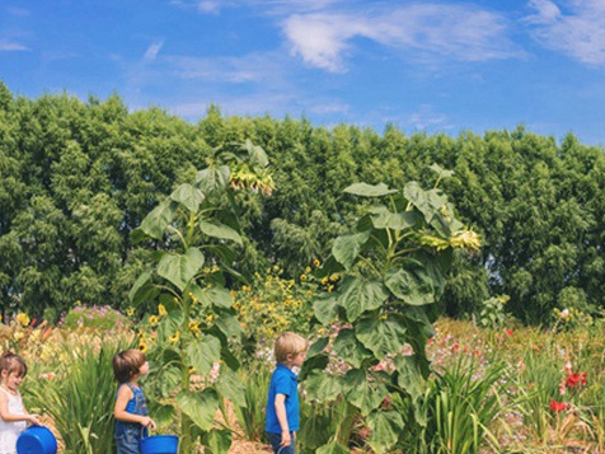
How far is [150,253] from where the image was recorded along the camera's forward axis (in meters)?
5.73

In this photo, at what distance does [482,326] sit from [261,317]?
13.7ft

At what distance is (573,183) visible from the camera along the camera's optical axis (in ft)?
57.9

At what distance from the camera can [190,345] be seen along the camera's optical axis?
17.7ft

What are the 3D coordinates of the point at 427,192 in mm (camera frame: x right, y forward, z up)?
(789, 5722, 216)

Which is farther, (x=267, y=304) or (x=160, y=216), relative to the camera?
(x=267, y=304)

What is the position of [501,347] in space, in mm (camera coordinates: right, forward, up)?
(2166, 9890, -1318)

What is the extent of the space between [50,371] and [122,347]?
4.43 ft

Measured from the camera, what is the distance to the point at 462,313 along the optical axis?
53.9ft

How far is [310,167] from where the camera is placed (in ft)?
53.0

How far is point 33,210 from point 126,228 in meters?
1.59

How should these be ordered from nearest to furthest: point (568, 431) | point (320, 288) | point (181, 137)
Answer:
1. point (568, 431)
2. point (320, 288)
3. point (181, 137)

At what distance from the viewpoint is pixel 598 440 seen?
24.8ft

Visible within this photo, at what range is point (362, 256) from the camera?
20.7 ft

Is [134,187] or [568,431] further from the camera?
[134,187]

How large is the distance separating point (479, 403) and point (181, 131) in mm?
10671

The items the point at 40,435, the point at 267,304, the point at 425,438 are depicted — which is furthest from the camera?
the point at 267,304

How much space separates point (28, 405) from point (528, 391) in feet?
13.7

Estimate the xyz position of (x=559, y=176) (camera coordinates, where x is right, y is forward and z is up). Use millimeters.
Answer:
(4981, 17675, 982)

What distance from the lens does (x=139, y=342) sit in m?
5.84

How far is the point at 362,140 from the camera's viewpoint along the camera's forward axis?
16.7 metres

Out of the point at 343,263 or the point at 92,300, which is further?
the point at 92,300

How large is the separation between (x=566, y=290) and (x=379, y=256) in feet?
37.5
